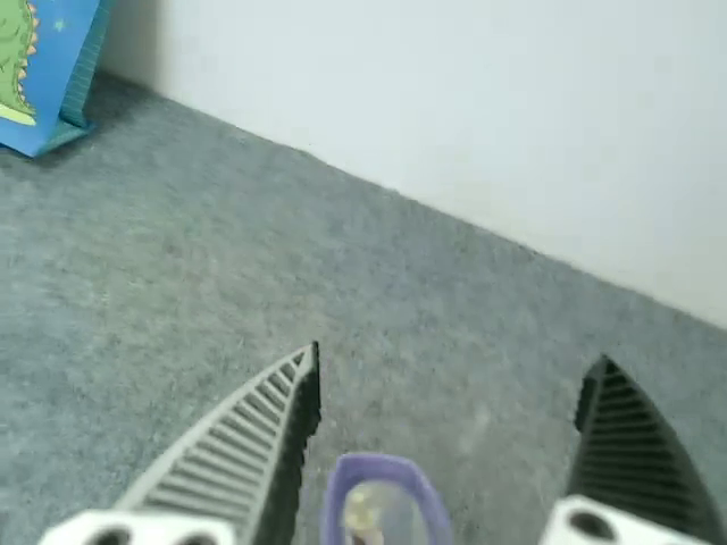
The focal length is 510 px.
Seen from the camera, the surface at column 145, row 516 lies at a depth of 3.0 inches.
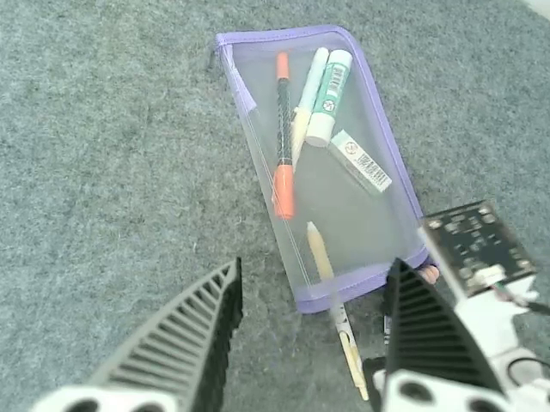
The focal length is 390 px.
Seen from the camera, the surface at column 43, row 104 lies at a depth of 10.8 inches.
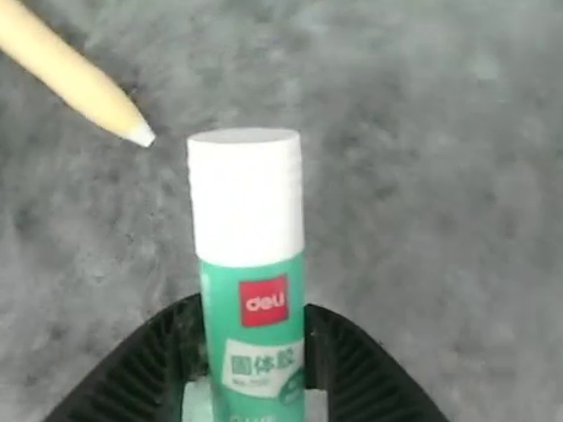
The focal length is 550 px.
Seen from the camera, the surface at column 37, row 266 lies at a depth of 5.9 inches.
